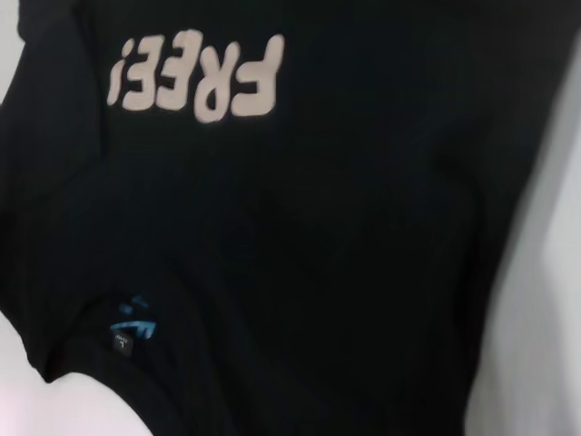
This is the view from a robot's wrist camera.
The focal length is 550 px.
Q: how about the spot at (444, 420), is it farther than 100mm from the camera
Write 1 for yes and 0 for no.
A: 1
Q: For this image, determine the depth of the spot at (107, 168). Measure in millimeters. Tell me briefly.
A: I'd estimate 405mm.
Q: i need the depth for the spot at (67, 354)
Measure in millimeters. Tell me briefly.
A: The camera is 388mm from the spot at (67, 354).
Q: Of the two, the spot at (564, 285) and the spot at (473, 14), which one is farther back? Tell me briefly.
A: I'd go with the spot at (473, 14).
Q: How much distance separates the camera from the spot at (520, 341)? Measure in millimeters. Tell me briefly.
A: Roughly 211mm.
